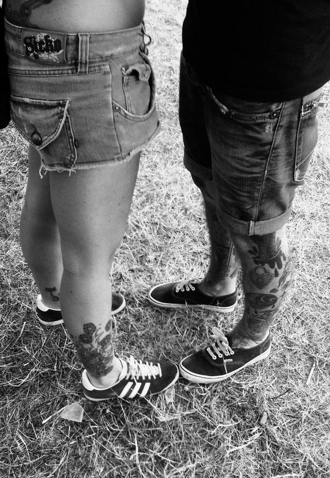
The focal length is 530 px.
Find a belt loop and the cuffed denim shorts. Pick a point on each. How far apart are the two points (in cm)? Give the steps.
Belt loop: at (83, 52), depth ≈ 83.0 cm
Cuffed denim shorts: at (246, 152), depth ≈ 97.5 cm
Difference in the image plane ≈ 30.8 cm
Depth difference = 97.5 − 83.0 = 14.5 cm
Distance = √(difference in the image plane² + depth difference²) = √(30.8² + 14.5²) = 34.0 cm
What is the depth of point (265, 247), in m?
1.096
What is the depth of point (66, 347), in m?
1.427
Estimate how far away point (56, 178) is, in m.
0.924
